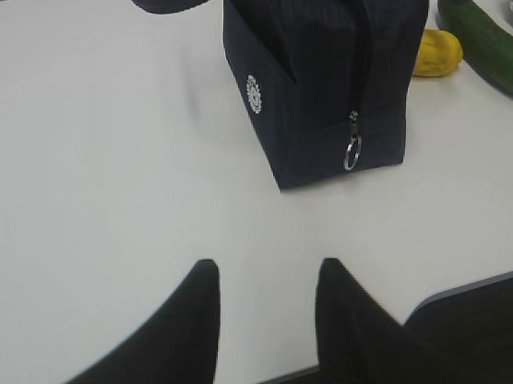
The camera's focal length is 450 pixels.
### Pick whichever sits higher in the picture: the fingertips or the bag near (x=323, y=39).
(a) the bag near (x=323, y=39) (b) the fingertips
a

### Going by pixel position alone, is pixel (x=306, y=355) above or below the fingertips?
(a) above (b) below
b

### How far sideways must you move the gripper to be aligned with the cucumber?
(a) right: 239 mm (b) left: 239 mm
a

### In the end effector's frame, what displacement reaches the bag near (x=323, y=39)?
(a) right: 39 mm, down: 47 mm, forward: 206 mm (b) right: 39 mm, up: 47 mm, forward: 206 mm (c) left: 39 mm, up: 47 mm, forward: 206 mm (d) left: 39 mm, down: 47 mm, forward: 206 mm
b

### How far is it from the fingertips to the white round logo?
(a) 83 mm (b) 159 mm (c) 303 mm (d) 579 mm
c

